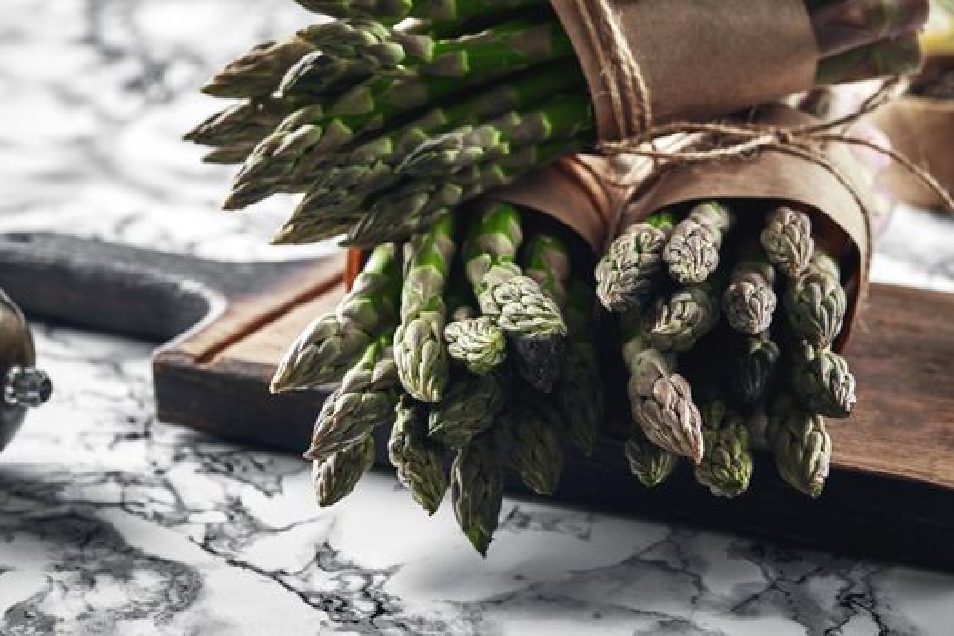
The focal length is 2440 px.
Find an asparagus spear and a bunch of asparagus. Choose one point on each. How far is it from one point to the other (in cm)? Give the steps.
Asparagus spear: pixel (400, 95), depth ~ 68.5 cm
Bunch of asparagus: pixel (458, 362), depth ~ 63.6 cm
Difference in the image plane ~ 7.6 cm
Depth difference = 68.5 - 63.6 = 4.9 cm
Straight-line distance = sqrt(difference in the image plane**2 + depth difference**2) = sqrt(7.6**2 + 4.9**2) = 9.0 cm
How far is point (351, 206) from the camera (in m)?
0.679
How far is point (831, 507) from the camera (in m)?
0.653
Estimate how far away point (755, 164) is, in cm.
70.2
